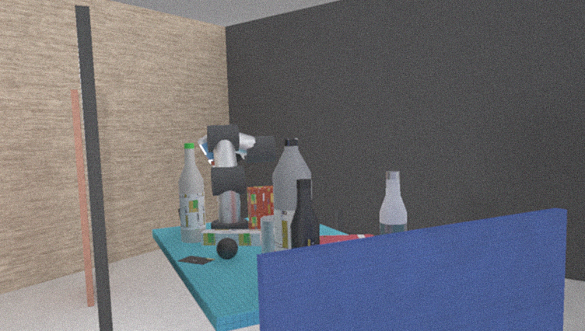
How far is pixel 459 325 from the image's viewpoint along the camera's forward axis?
67.0 cm

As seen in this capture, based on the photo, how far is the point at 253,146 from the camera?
5.092 ft

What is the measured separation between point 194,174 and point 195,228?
16.2 cm

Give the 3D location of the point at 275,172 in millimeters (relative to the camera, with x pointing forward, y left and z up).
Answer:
(988, 37, -15)

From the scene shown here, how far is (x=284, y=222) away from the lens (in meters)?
0.98

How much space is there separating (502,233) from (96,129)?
651 mm

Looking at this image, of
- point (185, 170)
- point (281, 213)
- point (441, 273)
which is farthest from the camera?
point (185, 170)

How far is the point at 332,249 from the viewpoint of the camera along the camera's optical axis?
1.856ft

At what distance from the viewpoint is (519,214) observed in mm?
730

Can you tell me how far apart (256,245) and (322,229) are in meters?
0.28

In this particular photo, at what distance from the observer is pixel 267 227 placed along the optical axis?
3.712 feet

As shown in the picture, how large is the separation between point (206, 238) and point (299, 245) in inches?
19.46

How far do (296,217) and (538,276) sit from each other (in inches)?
17.13

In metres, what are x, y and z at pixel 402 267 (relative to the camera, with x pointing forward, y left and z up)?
(0.616, -0.153, -0.142)

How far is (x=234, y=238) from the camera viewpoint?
50.41 inches

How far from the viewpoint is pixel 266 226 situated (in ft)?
3.72

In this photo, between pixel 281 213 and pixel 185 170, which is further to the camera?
pixel 185 170

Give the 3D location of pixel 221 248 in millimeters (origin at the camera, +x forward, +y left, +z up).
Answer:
(1124, 182, -212)

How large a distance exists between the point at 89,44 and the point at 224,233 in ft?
2.41

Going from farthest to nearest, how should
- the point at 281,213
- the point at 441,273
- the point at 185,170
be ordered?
the point at 185,170
the point at 281,213
the point at 441,273

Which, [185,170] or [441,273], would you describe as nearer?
[441,273]

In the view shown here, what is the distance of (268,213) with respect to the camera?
1344 mm
